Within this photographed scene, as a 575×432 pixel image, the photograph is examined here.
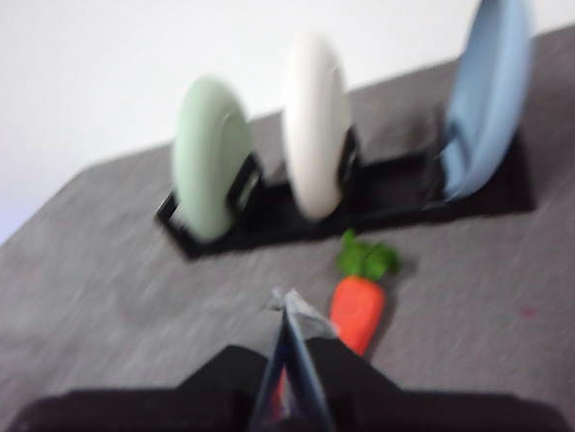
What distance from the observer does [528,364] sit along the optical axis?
302 millimetres

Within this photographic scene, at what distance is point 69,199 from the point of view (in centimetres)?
95.6

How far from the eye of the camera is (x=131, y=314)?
1.737 feet

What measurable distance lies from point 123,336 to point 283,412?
435mm

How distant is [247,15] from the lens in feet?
2.479

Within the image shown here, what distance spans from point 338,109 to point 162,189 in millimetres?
448

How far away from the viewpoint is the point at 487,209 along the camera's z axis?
1.378ft

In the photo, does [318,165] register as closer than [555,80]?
Yes

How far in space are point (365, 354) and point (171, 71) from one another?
0.699 meters

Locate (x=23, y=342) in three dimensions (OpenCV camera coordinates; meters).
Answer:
(-0.347, 0.166, 0.580)

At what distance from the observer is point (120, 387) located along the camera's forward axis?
442mm

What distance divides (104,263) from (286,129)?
0.407m

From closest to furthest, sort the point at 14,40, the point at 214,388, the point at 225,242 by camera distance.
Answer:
the point at 214,388 < the point at 225,242 < the point at 14,40

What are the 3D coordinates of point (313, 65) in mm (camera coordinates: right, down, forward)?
(22, -130, 382)

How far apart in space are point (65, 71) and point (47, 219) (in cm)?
30.8

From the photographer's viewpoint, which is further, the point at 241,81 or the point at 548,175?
the point at 241,81

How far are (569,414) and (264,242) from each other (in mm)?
332

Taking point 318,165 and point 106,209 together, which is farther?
point 106,209

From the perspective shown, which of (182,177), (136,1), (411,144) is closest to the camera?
(182,177)

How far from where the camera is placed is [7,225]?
1267 millimetres

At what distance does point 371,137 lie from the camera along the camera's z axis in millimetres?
624

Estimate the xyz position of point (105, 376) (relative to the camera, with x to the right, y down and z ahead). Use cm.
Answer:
(-19.0, 16.8, 46.3)

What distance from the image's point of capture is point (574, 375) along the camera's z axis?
11.20 inches
